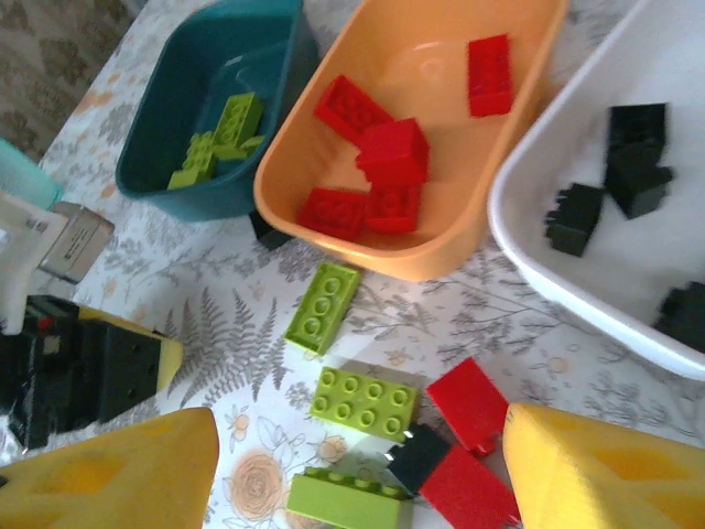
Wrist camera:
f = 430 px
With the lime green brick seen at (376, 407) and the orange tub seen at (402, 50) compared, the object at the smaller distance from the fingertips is the lime green brick.
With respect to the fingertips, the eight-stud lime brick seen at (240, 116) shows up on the left side of the frame.
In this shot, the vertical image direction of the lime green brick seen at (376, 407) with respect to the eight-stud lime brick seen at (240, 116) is down.
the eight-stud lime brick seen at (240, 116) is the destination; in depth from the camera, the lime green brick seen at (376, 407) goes farther
